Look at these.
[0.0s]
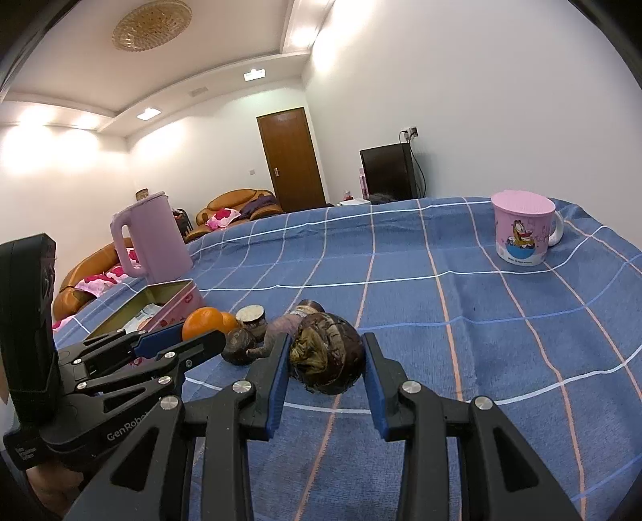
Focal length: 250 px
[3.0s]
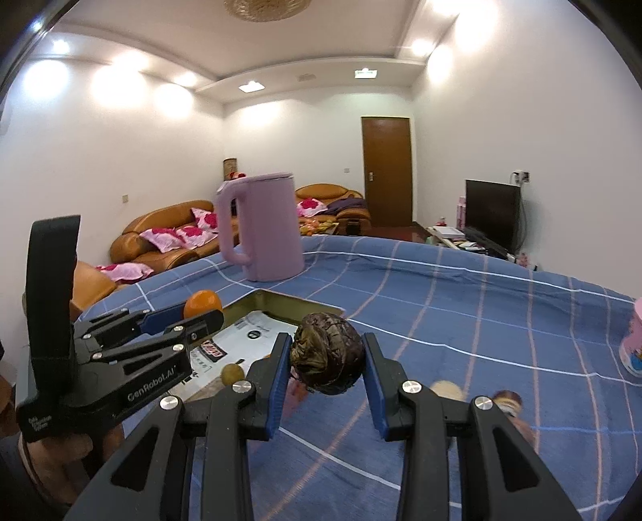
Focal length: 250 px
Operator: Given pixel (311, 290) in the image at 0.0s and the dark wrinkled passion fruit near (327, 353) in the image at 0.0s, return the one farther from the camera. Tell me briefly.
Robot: Pixel (311, 290) in the image at 0.0s is the farther one.
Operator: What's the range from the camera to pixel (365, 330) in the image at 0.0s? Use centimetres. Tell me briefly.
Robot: It's roughly 22.9 cm from the lens.
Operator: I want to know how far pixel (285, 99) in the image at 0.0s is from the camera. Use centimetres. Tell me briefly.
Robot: 363.5 cm.
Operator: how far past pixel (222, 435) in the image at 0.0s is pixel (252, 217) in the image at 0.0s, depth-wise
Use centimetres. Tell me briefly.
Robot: That's about 324.8 cm.
